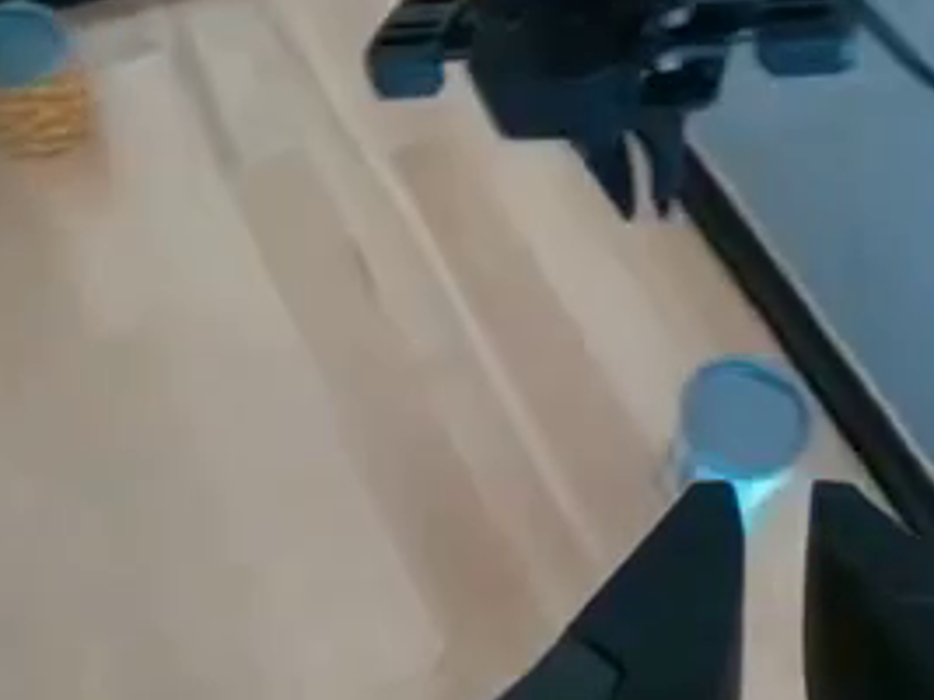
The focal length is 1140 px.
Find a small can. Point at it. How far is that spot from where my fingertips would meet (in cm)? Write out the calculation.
Where the fingertips would meet: pixel (744, 543), depth ≈ 10.9 cm
Small can: pixel (746, 407), depth ≈ 54.6 cm
Forward = object depth - fingertip depth = 54.6 - 10.9 = 43.7 cm
Right of the fingertips ≈ 4.4 cm
Down from the fingertips ≈ 0.9 cm
Distance = √(forward² + right² + down²) = √(43.7² + 4.4² + 0.9²) = 43.9 cm
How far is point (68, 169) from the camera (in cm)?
65.9
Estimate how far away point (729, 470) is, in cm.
52.8
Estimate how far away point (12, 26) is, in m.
0.632
